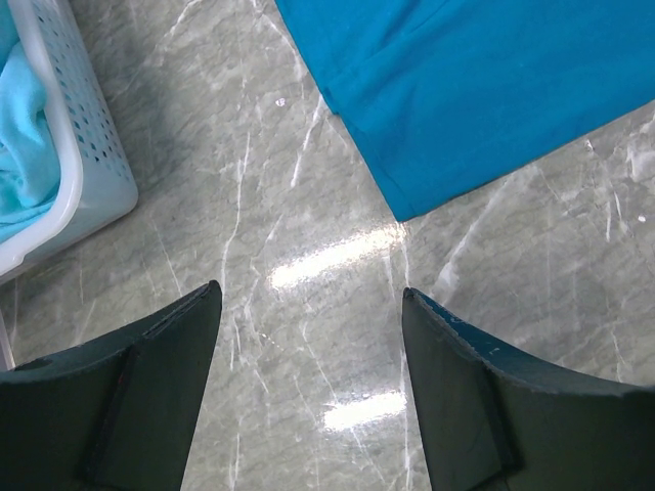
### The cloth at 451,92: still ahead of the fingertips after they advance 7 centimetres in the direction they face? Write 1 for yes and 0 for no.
1

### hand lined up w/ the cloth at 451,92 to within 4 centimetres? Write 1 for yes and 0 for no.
0

